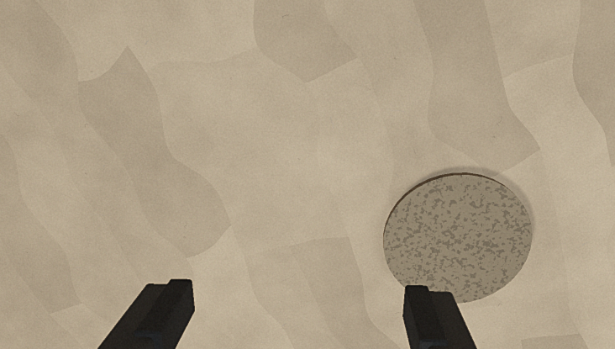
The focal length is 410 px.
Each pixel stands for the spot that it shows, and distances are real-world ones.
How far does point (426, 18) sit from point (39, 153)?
23.1 centimetres

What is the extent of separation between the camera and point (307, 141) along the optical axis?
9.06 inches

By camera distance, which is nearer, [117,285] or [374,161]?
[374,161]

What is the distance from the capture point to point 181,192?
0.817ft

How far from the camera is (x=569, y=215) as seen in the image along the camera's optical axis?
0.230m

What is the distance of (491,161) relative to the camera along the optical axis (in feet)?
0.732

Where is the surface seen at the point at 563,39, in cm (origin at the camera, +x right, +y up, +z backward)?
(12.7, 6.7, -19.8)

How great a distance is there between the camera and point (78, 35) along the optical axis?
8.76 inches

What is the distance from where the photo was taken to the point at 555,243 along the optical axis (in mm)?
236

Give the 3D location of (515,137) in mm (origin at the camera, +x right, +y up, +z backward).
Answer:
(112, 20, -217)

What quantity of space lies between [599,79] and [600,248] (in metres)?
0.099

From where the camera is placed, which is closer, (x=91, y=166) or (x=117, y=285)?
(x=91, y=166)

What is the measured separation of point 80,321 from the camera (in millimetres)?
292

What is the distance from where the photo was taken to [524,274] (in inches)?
9.66

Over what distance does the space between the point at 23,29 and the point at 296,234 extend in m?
0.185

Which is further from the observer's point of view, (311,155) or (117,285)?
(117,285)

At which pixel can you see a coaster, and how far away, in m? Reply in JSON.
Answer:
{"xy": [458, 235], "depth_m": 0.236}

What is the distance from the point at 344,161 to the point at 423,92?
56mm
